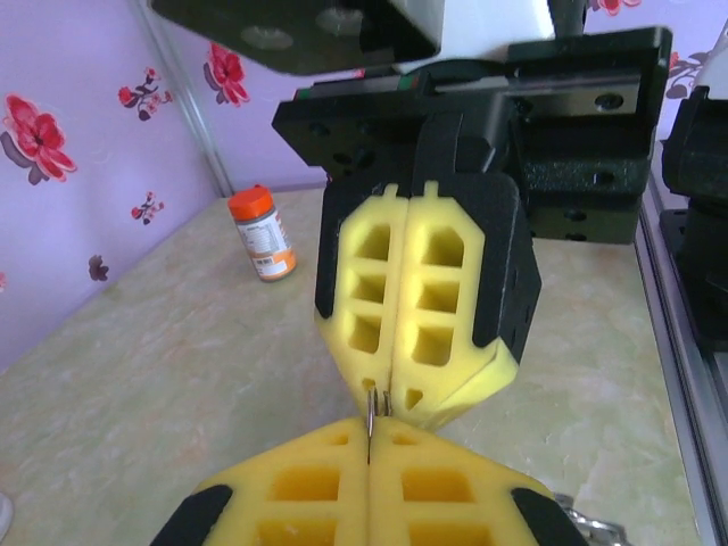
Prompt: Tell me if pixel (333, 203) is beyond 8 cm from the camera.
(A) Yes (B) No
Response: A

Prompt: Tell me if pixel (75, 498) is beyond 15 cm from the camera.
(A) No (B) Yes
Response: B

Prompt: Tell me if pixel (299, 295) is beyond 32 cm from the camera.
(A) Yes (B) No
Response: A

Prompt: Tell me if pixel (677, 394) is beyond 70 cm from the camera.
(A) Yes (B) No
Response: B

Prompt: Tell me if pixel (637, 122) is beyond 20 cm from the camera.
(A) Yes (B) No
Response: B

Prompt: Tell me if pixel (203, 114) is beyond 100 cm from the camera.
(A) No (B) Yes
Response: A

Prompt: Estimate how far from the lens pixel (360, 199) is.
(A) 12 cm (B) 55 cm (C) 26 cm
Response: A

Prompt: Give the 3D distance separating pixel (203, 114) and pixel (637, 122).
(A) 88 cm (B) 162 cm
Response: A

